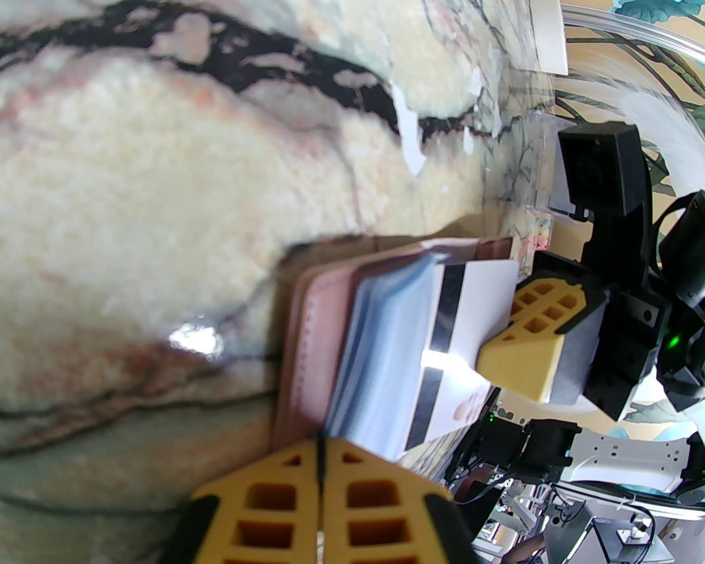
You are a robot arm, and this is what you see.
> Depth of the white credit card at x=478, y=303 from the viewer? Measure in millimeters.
133 millimeters
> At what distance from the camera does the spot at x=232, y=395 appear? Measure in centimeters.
6.9 centimeters
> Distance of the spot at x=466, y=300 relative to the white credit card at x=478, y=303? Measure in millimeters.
9 millimeters
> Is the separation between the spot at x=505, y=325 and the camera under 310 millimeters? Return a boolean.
true
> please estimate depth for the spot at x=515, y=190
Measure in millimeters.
248 millimeters
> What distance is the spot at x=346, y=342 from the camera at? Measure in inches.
3.4 inches
